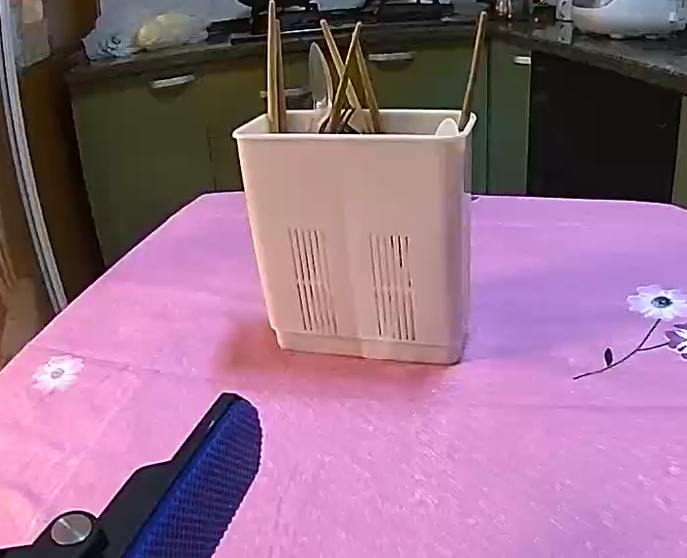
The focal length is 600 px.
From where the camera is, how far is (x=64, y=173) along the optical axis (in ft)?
5.292

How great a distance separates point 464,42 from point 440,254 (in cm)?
155.3

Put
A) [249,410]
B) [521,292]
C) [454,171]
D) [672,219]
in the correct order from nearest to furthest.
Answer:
[249,410] → [454,171] → [521,292] → [672,219]

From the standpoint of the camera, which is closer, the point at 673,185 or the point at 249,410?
the point at 249,410

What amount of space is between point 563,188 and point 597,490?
1.306 m

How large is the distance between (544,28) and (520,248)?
138.4 cm

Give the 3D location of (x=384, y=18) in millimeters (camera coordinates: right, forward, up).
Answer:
(102, 1794, 822)

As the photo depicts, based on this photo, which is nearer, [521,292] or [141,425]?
[141,425]

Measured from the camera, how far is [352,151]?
13.30 inches

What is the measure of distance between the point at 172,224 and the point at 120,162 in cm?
115.9

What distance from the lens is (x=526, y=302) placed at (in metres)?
0.457

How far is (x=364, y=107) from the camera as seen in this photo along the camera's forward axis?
38.4cm

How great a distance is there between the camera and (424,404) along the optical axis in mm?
368

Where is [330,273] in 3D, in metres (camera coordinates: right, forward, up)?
(-0.008, 0.388, 0.003)

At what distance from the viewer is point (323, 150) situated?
0.344 meters

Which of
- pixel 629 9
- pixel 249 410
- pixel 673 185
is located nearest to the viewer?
pixel 249 410

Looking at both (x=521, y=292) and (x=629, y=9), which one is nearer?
(x=521, y=292)

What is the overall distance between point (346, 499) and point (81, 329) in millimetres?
297

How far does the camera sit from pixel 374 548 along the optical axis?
0.908 ft

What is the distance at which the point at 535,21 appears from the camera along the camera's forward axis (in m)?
1.827

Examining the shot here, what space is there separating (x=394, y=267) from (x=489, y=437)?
11.7cm

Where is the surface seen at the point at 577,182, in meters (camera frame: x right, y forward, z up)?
(0.568, 1.385, 0.236)

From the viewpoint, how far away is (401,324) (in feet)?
1.284
